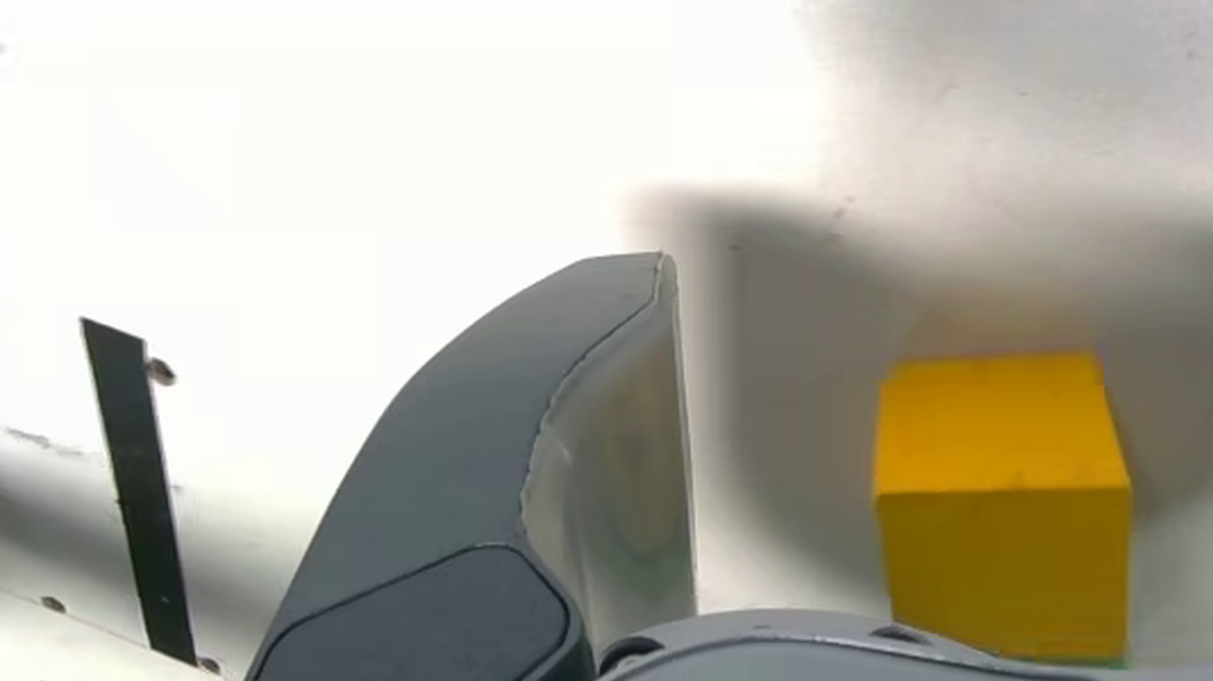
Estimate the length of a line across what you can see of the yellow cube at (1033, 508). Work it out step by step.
Actual span ≈ 4.1 cm
Endpoints: (875, 508), (1132, 508)
Span in the image = 1132 − 875 = 257 px
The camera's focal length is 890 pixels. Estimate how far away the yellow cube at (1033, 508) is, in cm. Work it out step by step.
Depth = focal length × actual span ÷ span in the image = 890 × 4.1 ÷ 257 = 14.2 cm
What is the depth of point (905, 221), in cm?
16.6
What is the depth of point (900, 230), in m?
0.167
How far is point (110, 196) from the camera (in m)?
0.214
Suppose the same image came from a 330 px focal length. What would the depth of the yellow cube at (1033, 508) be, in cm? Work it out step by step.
Depth = focal length × actual span ÷ span in the image = 330 × 4.1 ÷ 257 = 5.3 cm
